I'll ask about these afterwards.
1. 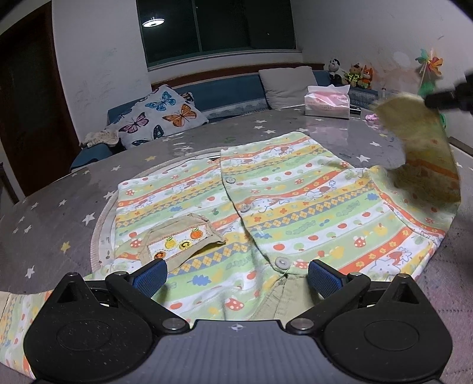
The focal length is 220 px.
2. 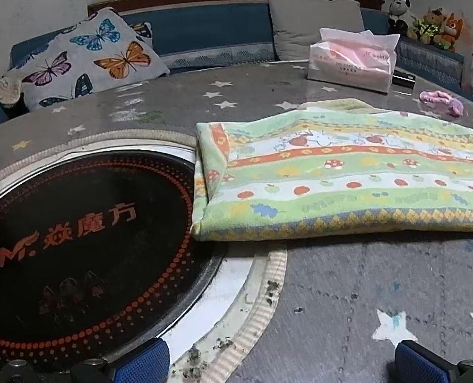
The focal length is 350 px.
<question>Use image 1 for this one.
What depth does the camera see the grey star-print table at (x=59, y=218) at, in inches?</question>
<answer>11.1 inches</answer>
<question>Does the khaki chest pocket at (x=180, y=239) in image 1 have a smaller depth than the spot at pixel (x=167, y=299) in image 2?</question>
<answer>no</answer>
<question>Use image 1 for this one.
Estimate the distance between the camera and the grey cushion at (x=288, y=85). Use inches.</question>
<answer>68.1 inches</answer>
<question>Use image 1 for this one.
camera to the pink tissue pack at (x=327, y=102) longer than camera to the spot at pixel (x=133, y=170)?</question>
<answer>yes</answer>
